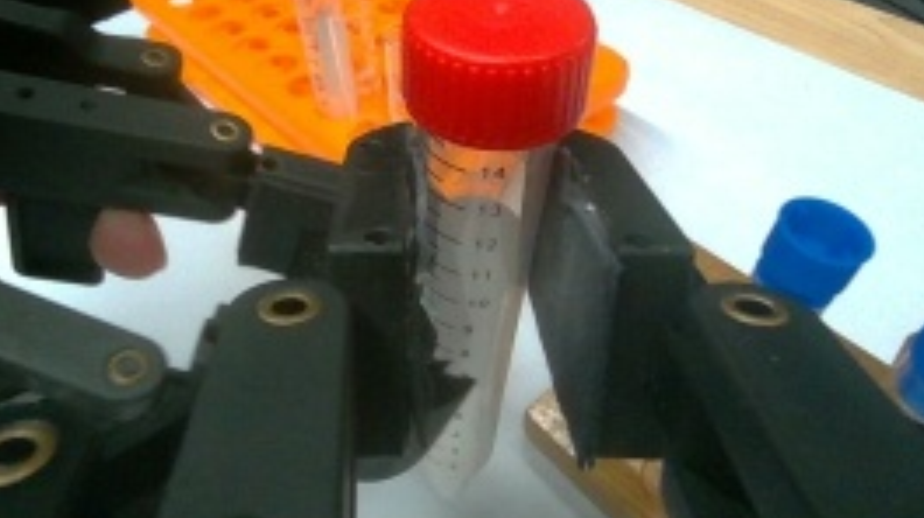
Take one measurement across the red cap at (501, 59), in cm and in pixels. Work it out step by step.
Physical size ≈ 1.7 cm
Edge pixels: (404, 59), (589, 59)
Size in the image = 589 − 404 = 185 px
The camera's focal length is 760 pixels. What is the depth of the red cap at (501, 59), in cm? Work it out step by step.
Depth = focal length × physical size ÷ size in the image = 760 × 1.7 ÷ 185 = 7.0 cm
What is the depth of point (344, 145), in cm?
28.8
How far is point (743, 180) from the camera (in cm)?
31.9
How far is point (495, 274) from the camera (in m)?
0.087
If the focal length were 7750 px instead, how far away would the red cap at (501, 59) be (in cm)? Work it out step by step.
Depth = focal length × physical size ÷ size in the image = 7750 × 1.7 ÷ 185 = 71.2 cm
